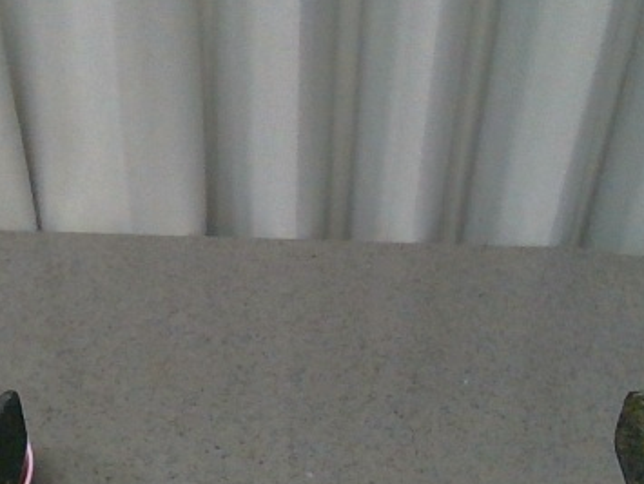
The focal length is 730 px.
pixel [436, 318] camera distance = 24.6 inches
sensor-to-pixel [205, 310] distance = 24.2 inches
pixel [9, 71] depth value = 25.3 inches
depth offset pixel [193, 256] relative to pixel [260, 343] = 4.6 inches
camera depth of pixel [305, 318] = 24.1 inches
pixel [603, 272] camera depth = 28.1 inches
